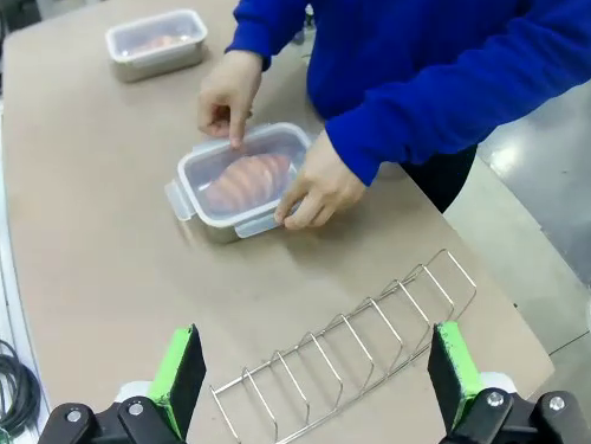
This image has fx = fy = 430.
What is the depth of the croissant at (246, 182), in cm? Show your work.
Physical span ≈ 13.4 cm
Edges: (207, 201), (290, 163)
Span in pixels = sqrt((290 - 207)^2 + (201 - 163)^2) = 91 px
Distance = focal length * physical span / span in pixels = 430 * 13.4 / 91 = 63.3 cm
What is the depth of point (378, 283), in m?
0.545
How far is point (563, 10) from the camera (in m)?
0.370
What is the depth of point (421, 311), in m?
0.521
